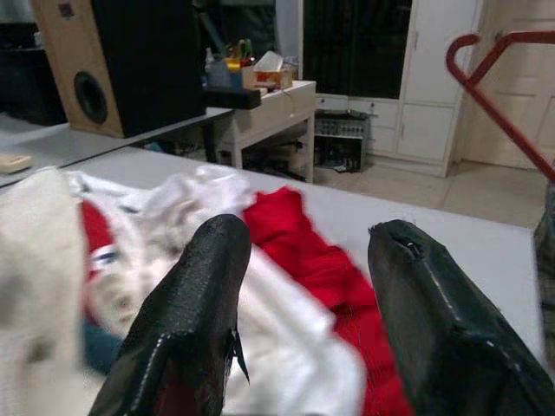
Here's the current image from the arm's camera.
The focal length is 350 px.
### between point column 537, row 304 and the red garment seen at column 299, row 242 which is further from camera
point column 537, row 304

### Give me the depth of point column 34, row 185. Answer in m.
0.333 meters

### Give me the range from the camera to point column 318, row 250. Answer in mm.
306 millimeters

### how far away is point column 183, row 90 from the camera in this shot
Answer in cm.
88.0 centimeters

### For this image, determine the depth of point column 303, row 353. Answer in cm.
19.5 centimeters

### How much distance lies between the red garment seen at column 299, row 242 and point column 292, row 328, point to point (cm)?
8.5 centimeters

